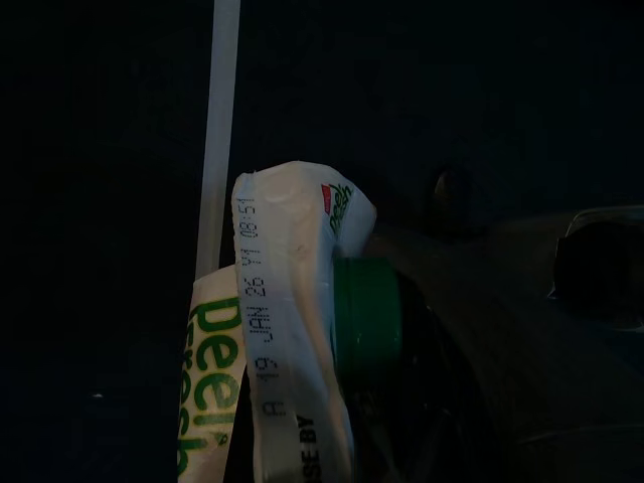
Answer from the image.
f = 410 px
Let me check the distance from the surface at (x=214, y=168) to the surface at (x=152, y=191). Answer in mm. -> About 86 millimetres apart.
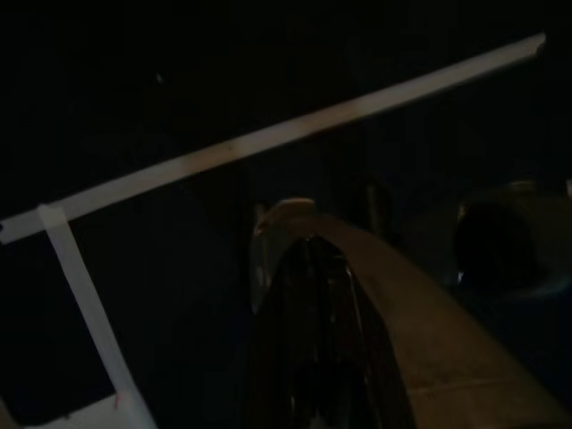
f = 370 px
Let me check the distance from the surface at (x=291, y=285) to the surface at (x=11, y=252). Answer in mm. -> About 644 millimetres apart.
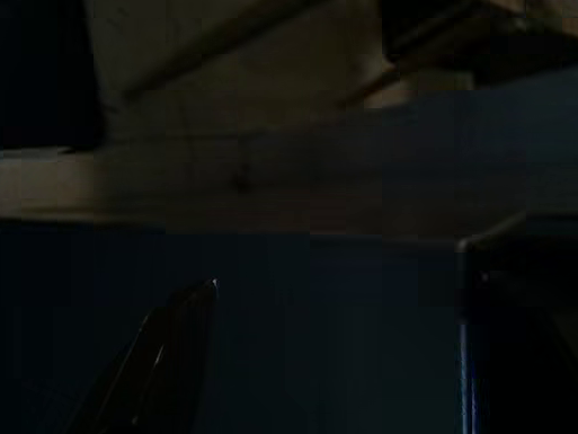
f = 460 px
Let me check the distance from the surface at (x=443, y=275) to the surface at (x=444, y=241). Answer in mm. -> About 9 millimetres apart.
